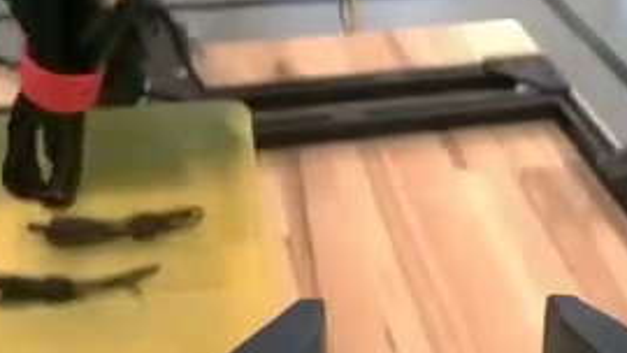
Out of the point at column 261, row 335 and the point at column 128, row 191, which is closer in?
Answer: point at column 261, row 335
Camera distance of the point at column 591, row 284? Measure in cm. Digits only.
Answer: 48.8
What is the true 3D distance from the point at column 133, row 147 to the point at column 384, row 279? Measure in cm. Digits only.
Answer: 20.9
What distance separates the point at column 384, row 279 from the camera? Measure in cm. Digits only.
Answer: 49.3
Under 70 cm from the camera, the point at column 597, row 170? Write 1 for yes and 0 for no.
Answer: 1
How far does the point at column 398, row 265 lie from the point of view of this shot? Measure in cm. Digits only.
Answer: 50.3
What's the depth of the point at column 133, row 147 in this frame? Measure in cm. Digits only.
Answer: 56.0
